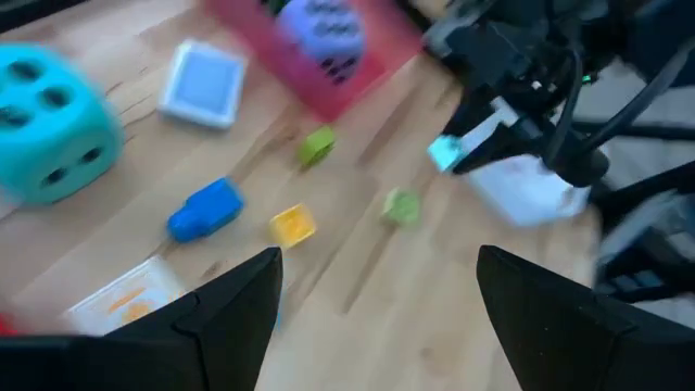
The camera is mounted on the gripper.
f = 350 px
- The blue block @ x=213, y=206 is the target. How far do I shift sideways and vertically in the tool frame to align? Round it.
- left: 13 centimetres, down: 5 centimetres
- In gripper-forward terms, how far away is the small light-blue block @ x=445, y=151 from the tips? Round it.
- 26 centimetres
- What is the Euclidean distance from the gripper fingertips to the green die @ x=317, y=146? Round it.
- 28 centimetres
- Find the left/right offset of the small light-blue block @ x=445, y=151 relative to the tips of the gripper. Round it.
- right: 9 centimetres
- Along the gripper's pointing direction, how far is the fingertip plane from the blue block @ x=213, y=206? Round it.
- 18 centimetres
